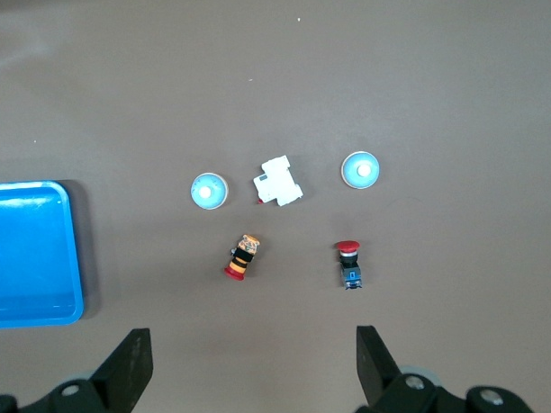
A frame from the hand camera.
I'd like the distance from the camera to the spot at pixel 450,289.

about 62.3 cm

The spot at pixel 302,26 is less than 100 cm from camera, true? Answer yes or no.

yes

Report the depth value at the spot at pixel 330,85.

about 59.1 cm

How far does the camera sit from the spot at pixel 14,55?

about 61.0 cm

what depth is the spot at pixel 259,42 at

about 58.9 cm

